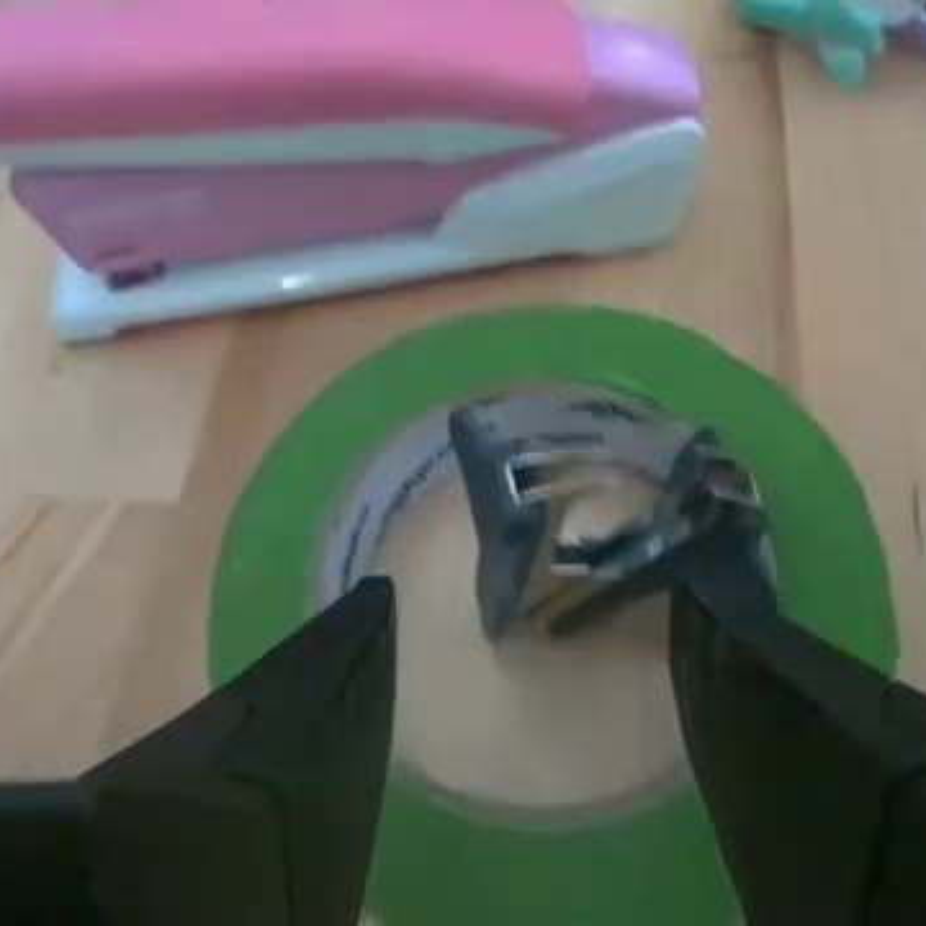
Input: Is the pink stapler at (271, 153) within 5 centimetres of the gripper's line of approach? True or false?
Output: False
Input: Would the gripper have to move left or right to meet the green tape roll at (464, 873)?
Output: Left
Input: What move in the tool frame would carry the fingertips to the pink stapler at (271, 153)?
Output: Left by 5.1 centimetres, up by 5.6 centimetres, forward by 9.1 centimetres
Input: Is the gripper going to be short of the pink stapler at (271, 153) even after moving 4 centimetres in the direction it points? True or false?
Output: True
